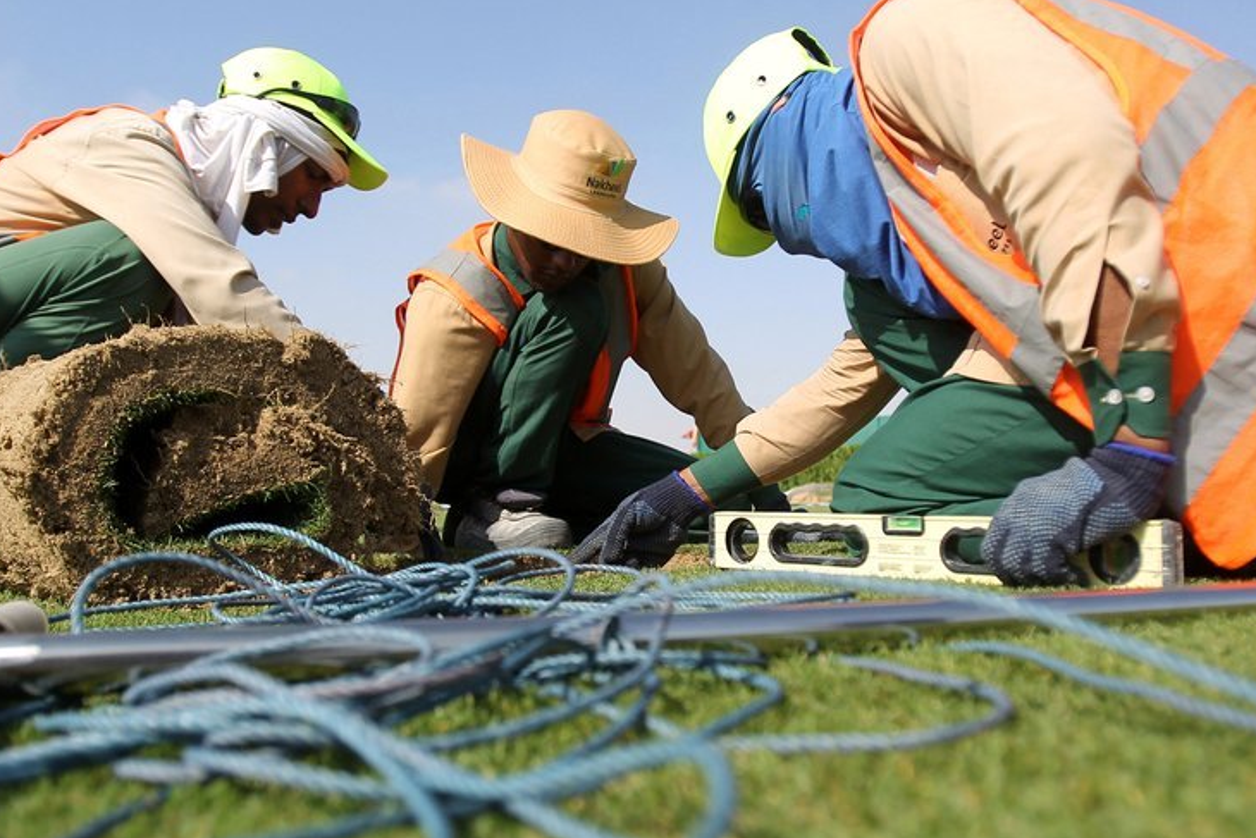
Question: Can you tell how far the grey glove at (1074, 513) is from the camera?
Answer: 1282 millimetres

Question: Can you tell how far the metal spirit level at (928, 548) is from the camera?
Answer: 1475 millimetres

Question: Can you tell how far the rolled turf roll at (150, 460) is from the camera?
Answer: 1481 millimetres

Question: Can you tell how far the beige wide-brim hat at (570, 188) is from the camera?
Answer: 1839 millimetres

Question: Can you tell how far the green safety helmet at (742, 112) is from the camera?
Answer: 1697 millimetres

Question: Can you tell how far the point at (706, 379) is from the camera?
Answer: 2254 millimetres

